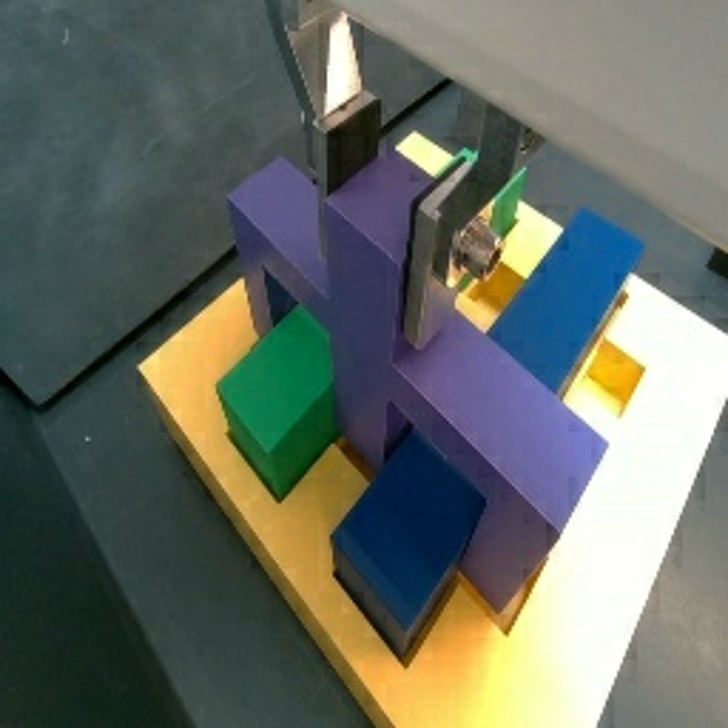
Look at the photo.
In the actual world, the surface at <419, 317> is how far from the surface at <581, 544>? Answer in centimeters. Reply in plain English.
About 11.7 centimetres apart.
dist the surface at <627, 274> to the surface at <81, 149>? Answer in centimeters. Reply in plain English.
Estimated: 32.8 centimetres.
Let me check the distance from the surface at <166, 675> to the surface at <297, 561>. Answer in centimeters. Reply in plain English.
8.7 centimetres
